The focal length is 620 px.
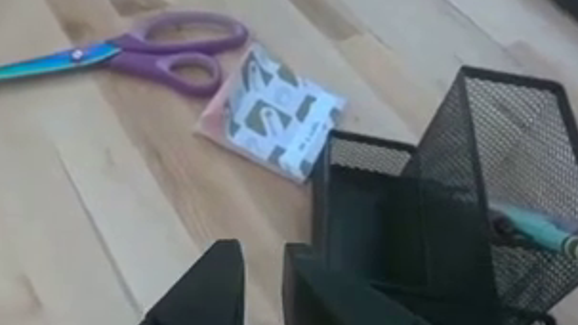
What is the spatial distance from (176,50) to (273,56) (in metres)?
0.071

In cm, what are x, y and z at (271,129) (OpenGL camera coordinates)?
(-1.2, 2.1, -39.4)

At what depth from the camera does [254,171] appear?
38.2 cm

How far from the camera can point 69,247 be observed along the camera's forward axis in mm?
321

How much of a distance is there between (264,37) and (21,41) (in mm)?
173

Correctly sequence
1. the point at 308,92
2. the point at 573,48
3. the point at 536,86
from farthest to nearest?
the point at 573,48
the point at 308,92
the point at 536,86

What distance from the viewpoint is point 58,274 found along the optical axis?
31.0 centimetres

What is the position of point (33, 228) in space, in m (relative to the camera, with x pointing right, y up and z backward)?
(-0.139, -0.036, -0.322)

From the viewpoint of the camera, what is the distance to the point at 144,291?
0.317m

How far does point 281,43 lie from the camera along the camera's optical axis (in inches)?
18.12

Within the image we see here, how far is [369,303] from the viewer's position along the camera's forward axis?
0.082 metres

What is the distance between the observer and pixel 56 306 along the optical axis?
0.984 ft

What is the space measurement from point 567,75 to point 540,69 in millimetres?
22

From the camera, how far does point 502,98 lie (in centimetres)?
33.2

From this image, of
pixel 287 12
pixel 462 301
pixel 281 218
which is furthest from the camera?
pixel 287 12

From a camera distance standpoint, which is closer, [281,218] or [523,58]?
[281,218]

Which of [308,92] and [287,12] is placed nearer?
[308,92]

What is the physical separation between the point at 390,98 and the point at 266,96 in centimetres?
9.5

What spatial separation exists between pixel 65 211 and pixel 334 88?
0.205 meters

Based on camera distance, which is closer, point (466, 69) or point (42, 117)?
point (466, 69)

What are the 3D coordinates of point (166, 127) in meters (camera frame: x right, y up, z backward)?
(-0.078, 0.022, -0.387)

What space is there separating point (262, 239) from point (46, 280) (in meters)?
0.120

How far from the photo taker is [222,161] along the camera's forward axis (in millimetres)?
381
